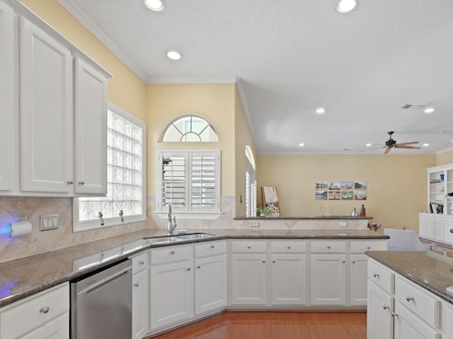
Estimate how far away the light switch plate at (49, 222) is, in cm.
212.3
